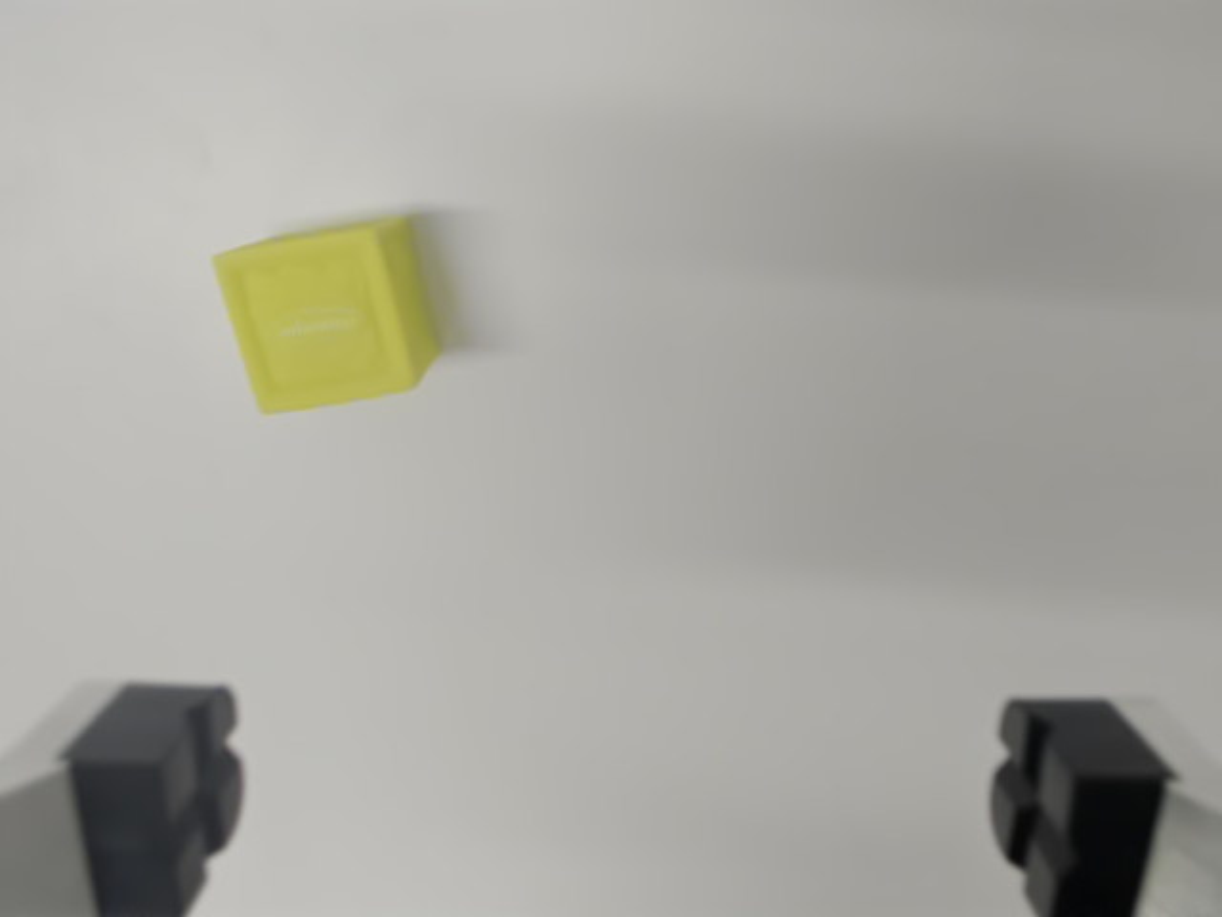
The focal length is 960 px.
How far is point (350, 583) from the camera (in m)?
0.41
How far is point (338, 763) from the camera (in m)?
0.43
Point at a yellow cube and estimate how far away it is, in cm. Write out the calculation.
Pixel: (329, 310)
Edge pixels: (238, 338), (424, 294)
Size in pixels = sqrt((424 - 238)^2 + (338 - 294)^2) = 191 px
Actual size ≈ 6.6 cm
Distance = focal length * actual size / size in pixels = 960 * 6.6 / 191 = 33.2 cm
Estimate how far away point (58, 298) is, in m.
0.37
